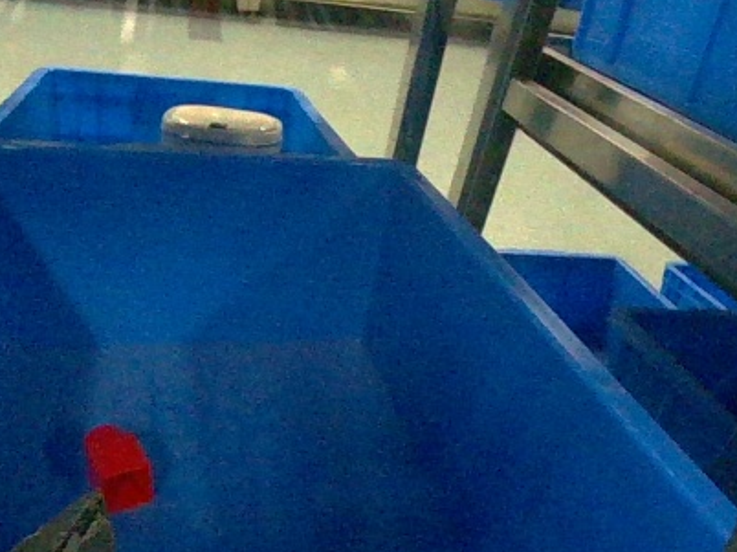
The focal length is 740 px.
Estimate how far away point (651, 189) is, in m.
0.679
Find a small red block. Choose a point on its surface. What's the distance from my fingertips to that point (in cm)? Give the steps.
Where the fingertips would meet: pixel (419, 526), depth ≈ 10.1 cm
Small red block: pixel (121, 468), depth ≈ 45.6 cm
Forward = object depth − fingertip depth = 45.6 − 10.1 = 35.5 cm
Right of the fingertips ≈ -15.3 cm
Down from the fingertips ≈ 4.5 cm
Total distance = √(forward² + right² + down²) = √(35.5² + (-15.3)² + 4.5²) = 38.9 cm
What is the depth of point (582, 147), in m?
0.798
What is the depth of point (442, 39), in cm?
94.7
